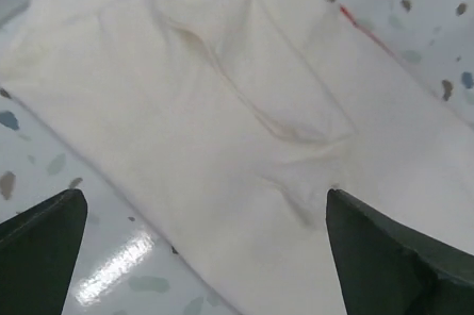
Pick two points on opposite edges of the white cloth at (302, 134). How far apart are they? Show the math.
Physical size ≈ 24.5 cm
Edges: (183, 254), (385, 52)
Size in the image = √((385 - 183)² + (254 - 52)²) = 286 px
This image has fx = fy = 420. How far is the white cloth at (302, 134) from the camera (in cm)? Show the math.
Depth = focal length × physical size / size in the image = 420 × 24.5 / 286 = 36.0 cm
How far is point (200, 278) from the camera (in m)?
0.32
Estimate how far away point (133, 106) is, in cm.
34.6
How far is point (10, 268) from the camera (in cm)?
9.5
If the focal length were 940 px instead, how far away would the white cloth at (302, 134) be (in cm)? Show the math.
Depth = focal length × physical size / size in the image = 940 × 24.5 / 286 = 80.5 cm
